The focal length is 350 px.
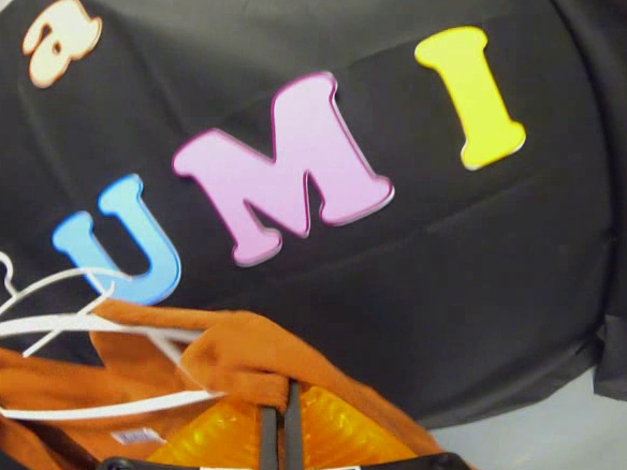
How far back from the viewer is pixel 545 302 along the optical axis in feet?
2.499

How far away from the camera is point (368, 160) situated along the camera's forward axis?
0.611 m

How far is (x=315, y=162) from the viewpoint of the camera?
61.0cm

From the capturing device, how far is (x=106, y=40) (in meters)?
0.509

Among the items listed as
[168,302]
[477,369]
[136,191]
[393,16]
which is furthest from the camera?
[477,369]

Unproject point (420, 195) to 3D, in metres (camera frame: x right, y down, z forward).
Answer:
(0.207, -0.083, 0.635)

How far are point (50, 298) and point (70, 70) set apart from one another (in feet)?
2.206

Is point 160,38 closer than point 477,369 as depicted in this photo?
Yes

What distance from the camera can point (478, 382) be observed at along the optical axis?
2.912 feet

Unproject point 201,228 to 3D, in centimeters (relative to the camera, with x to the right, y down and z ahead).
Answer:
(-22.0, -1.4, 65.0)

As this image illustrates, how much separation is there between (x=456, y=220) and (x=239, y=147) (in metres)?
0.455

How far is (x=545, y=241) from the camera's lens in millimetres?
683

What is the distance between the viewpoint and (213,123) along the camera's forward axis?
585 mm

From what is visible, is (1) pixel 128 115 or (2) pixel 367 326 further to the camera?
(2) pixel 367 326

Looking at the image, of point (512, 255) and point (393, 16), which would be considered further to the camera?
point (512, 255)

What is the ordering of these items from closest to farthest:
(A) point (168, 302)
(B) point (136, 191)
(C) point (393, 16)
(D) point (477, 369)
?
(C) point (393, 16), (B) point (136, 191), (A) point (168, 302), (D) point (477, 369)

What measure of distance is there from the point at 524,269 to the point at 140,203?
880 millimetres

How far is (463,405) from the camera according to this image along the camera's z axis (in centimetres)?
94.7

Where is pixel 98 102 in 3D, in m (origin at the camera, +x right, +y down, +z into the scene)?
(-0.440, -0.310, 0.557)

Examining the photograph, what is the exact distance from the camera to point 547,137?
1.916 feet

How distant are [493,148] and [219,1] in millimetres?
630

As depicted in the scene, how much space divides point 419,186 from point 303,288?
327 mm

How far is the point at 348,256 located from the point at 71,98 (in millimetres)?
711
